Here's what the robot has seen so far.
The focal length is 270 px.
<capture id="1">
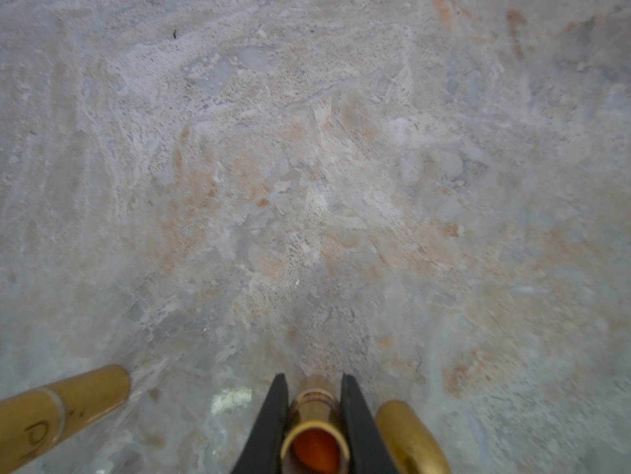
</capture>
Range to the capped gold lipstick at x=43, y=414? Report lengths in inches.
approx. 3.2 inches
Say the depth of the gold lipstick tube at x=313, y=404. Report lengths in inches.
approx. 3.0 inches
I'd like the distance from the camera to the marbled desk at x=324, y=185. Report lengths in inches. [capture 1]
approx. 5.4 inches
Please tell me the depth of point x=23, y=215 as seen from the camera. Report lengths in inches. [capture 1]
approx. 5.3 inches
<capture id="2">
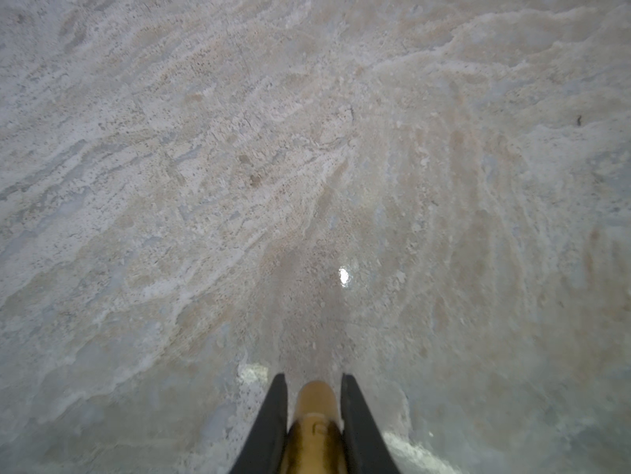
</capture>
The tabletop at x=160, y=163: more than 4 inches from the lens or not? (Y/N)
Y
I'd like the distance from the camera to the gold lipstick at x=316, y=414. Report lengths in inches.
approx. 2.8 inches
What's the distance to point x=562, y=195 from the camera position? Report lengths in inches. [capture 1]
approx. 5.3 inches
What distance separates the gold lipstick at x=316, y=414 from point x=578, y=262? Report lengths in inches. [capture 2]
approx. 5.9 inches
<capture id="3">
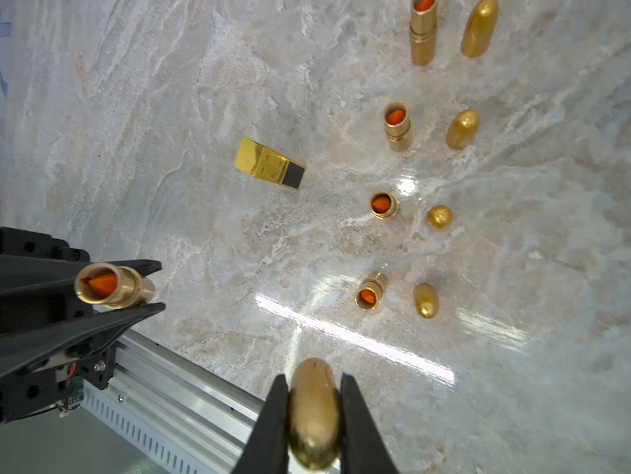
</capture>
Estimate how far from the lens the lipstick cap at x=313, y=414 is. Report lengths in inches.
approx. 2.7 inches
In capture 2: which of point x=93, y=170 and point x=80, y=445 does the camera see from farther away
point x=93, y=170
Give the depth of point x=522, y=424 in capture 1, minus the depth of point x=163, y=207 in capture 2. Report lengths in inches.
-1.2 inches
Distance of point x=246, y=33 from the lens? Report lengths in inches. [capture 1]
approx. 6.0 inches
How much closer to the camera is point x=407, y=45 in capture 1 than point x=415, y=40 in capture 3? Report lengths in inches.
1.6 inches
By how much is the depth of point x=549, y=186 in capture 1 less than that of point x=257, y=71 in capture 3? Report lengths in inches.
5.7 inches
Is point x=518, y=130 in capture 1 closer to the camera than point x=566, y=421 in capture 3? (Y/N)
Y
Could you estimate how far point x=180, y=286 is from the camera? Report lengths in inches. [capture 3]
approx. 12.8 inches
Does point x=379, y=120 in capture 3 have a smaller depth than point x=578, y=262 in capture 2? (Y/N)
N
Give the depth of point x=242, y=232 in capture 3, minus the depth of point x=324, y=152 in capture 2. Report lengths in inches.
5.7 inches
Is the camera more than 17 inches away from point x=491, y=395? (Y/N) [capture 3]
N
